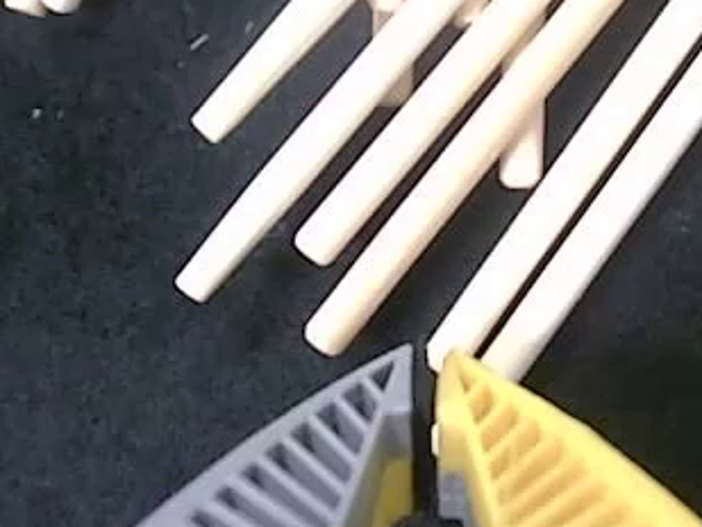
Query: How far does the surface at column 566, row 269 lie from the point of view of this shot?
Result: Looks like 0.130 meters.
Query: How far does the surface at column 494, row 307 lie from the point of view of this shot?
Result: Looks like 0.134 meters.
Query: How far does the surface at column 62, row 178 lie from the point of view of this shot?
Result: Looks like 0.154 meters.
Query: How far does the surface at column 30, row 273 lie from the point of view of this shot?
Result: Looks like 0.155 meters.
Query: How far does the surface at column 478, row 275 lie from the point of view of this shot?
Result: Looks like 0.135 meters.
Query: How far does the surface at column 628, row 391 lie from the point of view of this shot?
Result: Looks like 0.131 meters.
